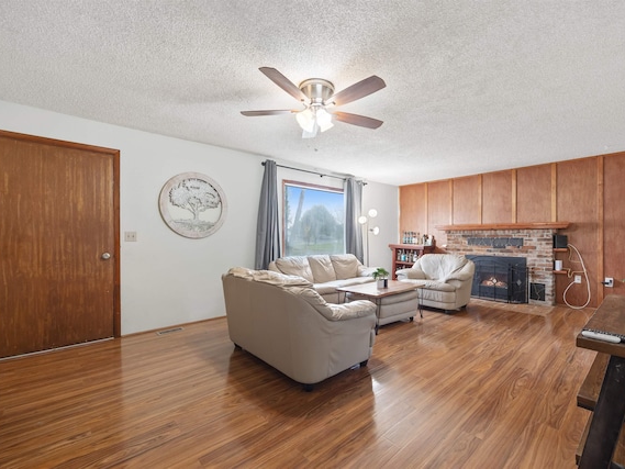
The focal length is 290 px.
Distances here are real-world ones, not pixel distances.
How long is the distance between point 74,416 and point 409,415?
226 cm

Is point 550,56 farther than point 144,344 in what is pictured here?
No

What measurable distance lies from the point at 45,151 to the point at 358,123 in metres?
3.22

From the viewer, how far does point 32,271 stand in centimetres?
303

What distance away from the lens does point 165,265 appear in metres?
3.84

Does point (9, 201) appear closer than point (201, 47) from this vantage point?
No

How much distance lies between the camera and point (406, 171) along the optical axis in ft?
19.0

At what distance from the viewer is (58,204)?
315 centimetres

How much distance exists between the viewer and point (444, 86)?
2.46m

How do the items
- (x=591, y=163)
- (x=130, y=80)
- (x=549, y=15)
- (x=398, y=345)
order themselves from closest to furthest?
(x=549, y=15) → (x=130, y=80) → (x=398, y=345) → (x=591, y=163)

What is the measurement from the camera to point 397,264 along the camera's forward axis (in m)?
6.96

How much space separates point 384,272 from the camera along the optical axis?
13.1 ft

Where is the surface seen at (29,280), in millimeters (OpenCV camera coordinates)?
(-2850, 465, 3016)

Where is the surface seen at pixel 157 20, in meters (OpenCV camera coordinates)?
(-0.93, -1.29, 1.78)

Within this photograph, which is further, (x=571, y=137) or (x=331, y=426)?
(x=571, y=137)

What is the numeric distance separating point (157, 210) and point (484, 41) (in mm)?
3753

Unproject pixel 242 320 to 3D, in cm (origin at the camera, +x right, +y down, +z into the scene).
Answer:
(-69, 84, 288)

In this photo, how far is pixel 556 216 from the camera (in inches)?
195

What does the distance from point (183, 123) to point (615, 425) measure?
13.3ft

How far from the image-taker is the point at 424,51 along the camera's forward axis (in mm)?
1994

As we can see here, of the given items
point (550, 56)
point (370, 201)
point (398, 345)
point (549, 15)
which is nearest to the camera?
point (549, 15)

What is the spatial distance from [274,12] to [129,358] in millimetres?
3209

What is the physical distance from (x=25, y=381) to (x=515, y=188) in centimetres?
716
